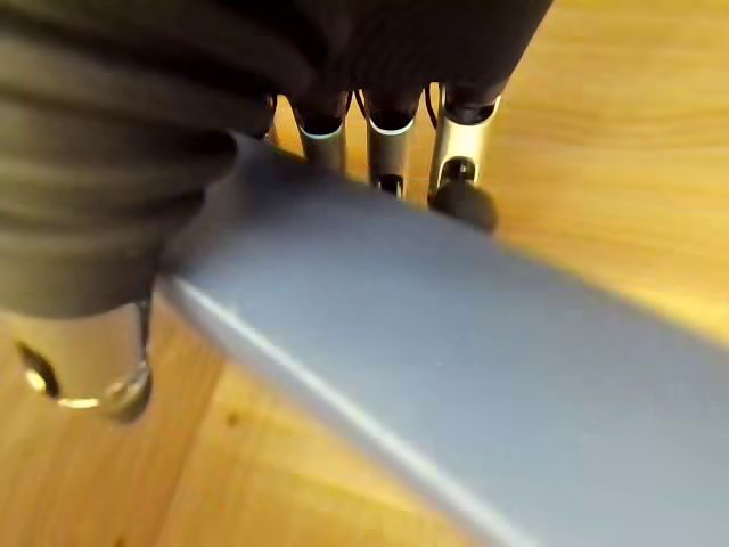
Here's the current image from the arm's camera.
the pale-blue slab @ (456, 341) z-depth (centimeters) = 6.1
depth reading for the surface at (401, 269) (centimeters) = 6.9
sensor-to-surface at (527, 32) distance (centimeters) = 6.5
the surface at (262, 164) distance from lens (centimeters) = 8.6
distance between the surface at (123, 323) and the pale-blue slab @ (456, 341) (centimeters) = 6.0
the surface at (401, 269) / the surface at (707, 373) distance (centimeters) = 5.4
